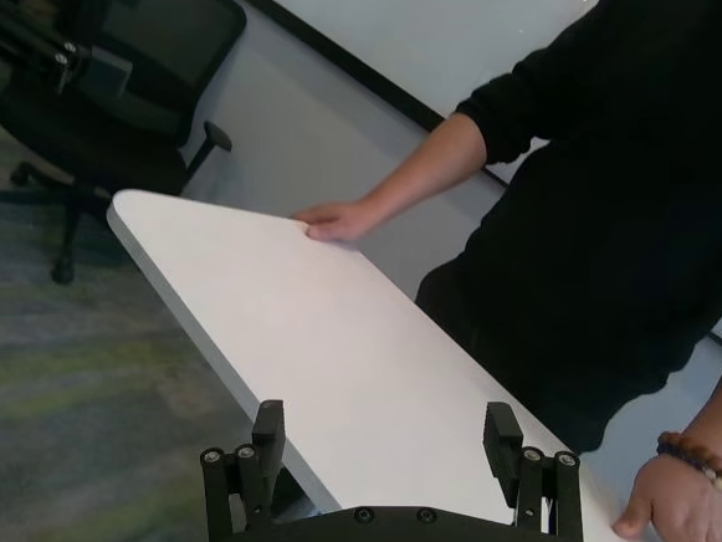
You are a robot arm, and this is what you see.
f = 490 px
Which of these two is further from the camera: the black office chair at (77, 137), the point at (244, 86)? the point at (244, 86)
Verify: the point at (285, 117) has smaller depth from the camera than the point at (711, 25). no
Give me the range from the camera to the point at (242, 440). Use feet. 3.9ft
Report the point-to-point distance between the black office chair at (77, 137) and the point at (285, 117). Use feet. 2.0ft
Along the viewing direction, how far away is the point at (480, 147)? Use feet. 2.2ft
